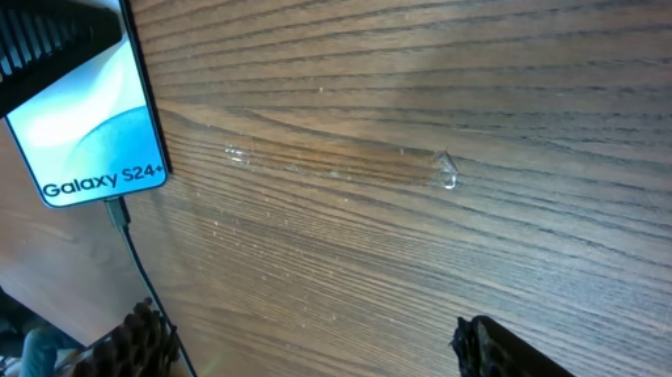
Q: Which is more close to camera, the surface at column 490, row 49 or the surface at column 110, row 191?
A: surface at column 490, row 49
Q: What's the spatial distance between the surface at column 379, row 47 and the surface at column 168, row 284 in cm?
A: 30.1
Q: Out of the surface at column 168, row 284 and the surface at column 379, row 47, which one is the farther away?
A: surface at column 168, row 284
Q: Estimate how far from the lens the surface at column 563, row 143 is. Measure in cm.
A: 14.6
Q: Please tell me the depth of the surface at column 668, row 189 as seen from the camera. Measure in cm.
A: 13.7
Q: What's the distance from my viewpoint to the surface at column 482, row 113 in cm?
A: 15.6
